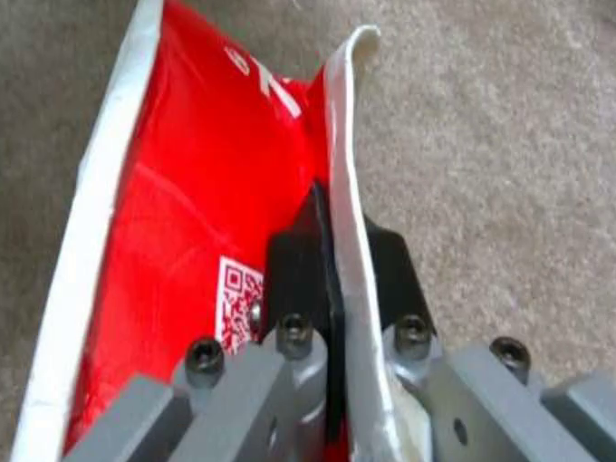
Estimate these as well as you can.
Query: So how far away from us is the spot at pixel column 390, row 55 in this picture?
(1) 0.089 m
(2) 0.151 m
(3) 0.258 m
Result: (3) 0.258 m
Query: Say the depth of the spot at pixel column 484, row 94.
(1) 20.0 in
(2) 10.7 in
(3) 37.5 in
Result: (2) 10.7 in
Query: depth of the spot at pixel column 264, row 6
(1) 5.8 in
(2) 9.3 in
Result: (2) 9.3 in
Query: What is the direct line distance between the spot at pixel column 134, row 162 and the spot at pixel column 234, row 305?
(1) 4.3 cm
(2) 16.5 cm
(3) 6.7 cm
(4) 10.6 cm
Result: (1) 4.3 cm
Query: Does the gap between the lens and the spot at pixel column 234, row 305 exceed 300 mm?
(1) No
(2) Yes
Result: (1) No
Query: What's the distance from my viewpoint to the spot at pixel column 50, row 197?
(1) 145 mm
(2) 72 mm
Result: (1) 145 mm
